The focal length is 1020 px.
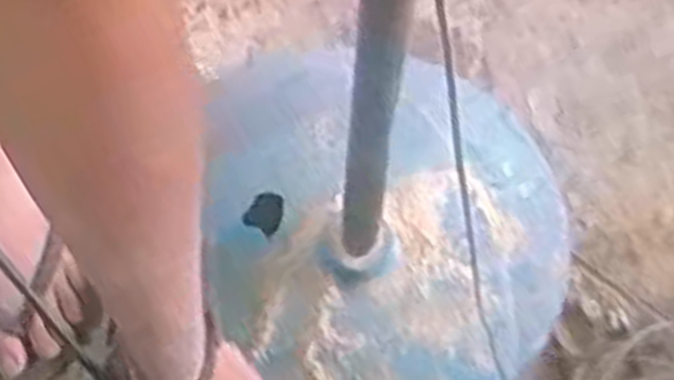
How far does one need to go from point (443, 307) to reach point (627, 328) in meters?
0.193

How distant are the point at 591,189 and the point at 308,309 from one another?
13.35 inches

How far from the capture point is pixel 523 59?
1.115m

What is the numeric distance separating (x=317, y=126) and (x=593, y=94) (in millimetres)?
326

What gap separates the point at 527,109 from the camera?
3.555 ft

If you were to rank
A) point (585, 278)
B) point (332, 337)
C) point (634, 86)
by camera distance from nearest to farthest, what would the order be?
point (332, 337) < point (585, 278) < point (634, 86)

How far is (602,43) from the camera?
1119mm

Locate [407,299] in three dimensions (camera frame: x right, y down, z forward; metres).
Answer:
(0.059, 0.093, 0.869)

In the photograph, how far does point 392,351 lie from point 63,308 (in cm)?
31.8

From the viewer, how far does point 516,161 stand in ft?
3.240

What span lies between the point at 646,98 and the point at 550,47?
0.113 m

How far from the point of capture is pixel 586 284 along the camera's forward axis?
97.9 centimetres

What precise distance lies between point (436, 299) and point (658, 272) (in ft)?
0.811

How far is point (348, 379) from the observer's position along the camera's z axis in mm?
842

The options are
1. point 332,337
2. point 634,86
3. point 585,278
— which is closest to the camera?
point 332,337

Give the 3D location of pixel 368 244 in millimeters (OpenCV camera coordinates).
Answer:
(26, 46, 867)

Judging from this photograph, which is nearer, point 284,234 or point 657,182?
point 284,234

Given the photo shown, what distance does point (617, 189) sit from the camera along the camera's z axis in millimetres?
1036

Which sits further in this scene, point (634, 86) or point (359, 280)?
point (634, 86)

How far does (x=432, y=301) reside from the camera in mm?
872

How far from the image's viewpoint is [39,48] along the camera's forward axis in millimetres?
297

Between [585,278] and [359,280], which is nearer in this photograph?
[359,280]

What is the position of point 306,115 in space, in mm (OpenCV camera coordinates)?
(-28, -68, 944)
